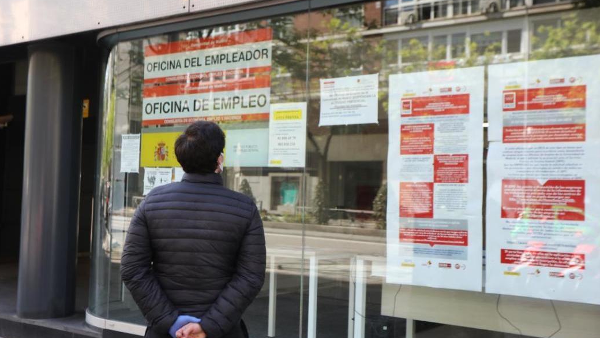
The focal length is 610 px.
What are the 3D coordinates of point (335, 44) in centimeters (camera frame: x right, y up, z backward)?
(30, 106, -525)

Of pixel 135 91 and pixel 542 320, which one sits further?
pixel 135 91

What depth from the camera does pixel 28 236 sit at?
6.65 meters

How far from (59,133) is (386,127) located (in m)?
3.83

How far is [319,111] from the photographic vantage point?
5.21m

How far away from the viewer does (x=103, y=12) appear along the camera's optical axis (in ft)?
20.0

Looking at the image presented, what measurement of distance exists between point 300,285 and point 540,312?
1.96 metres

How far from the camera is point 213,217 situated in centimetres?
263

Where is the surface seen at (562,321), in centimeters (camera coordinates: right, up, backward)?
(173, -101, -411)

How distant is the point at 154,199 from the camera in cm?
268

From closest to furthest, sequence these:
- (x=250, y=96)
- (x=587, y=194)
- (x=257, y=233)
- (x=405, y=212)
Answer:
(x=257, y=233) → (x=587, y=194) → (x=405, y=212) → (x=250, y=96)

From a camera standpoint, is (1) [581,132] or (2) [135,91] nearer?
(1) [581,132]

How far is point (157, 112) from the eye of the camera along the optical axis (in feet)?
20.2

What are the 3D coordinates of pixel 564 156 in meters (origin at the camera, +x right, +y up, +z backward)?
(1.73, 0.08, -4.06)

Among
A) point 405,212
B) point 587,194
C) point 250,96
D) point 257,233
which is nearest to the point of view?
point 257,233

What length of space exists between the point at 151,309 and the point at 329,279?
9.20 ft

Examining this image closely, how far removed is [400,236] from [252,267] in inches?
91.0

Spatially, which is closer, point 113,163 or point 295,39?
point 295,39

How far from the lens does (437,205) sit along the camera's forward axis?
4.55 meters

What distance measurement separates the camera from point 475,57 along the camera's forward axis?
4.53 meters

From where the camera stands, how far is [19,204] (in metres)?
12.4

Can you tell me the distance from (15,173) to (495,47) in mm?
10665

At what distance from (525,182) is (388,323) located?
1591 millimetres
